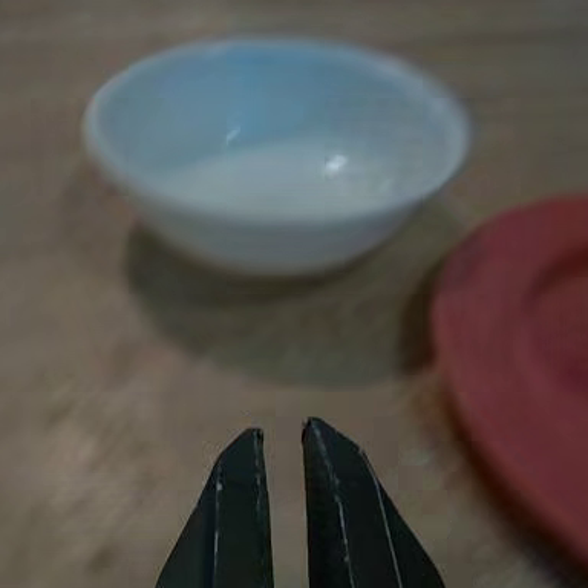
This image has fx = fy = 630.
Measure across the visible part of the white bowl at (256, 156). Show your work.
Actual span ≈ 14.1 cm
Opposite edges: (92, 156), (464, 156)
Span in the image = 464 - 92 = 372 px
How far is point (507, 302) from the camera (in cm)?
23.3
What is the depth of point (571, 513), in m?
0.17
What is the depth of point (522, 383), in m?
0.21
